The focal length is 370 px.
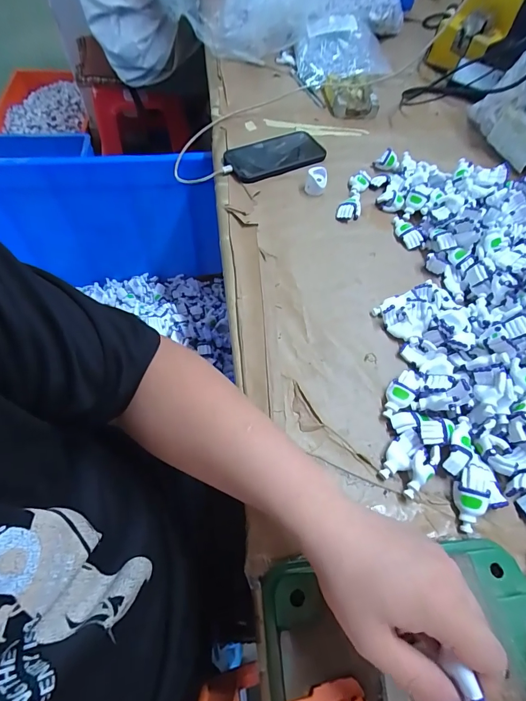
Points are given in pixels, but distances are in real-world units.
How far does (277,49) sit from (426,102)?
0.310 meters

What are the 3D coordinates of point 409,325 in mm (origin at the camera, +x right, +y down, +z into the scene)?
(176, -31, 439)

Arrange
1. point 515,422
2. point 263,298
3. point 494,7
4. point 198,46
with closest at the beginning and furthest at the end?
point 515,422 < point 263,298 < point 494,7 < point 198,46

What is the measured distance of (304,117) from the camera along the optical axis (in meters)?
0.652

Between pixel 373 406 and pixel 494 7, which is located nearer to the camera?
pixel 373 406

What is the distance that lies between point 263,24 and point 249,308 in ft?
2.048

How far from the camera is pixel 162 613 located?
334mm

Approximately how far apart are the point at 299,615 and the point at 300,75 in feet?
2.898

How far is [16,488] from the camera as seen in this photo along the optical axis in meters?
0.208

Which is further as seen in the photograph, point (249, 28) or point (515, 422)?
point (249, 28)

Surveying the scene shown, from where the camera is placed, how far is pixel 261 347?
0.429 meters

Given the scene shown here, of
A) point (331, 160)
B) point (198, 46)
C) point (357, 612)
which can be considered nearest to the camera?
point (357, 612)

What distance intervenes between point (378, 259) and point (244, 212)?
20.4 cm

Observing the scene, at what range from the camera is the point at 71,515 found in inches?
9.79

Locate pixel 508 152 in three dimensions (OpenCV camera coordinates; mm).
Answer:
(410, -330, 610)

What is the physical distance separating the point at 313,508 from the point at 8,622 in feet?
0.589

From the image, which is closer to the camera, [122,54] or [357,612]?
[357,612]

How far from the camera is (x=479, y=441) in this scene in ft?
1.190

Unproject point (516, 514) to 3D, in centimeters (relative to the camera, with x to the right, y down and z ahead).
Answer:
(24.3, 15.7, 35.0)

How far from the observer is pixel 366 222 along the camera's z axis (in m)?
0.548

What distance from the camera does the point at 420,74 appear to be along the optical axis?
0.787m

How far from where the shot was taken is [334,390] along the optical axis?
1.319ft

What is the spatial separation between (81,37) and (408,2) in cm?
114.6
